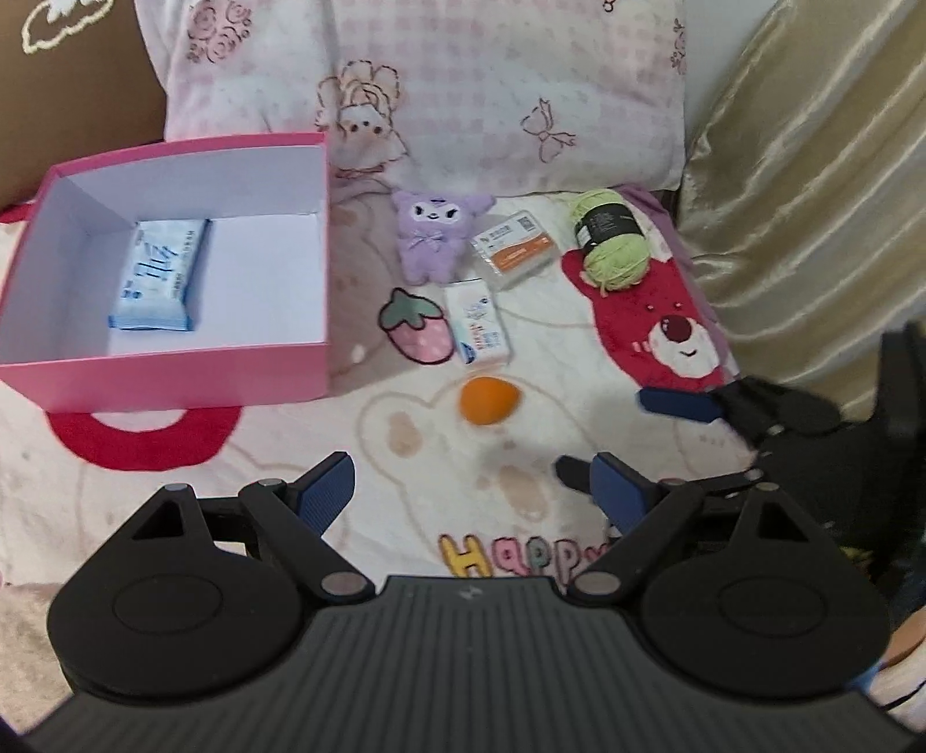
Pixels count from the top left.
Before the grasp: does the orange ball at (x=487, y=398) fit within a 10 centimetres grip aperture? Return a boolean.
true
please estimate depth for the orange ball at (x=487, y=398)
Measure in centimeters. Digits only.
35.5
Work out how far the orange ball at (x=487, y=398) is from the pillow at (x=503, y=98). Measure in centimeters. Digits only.
31.7
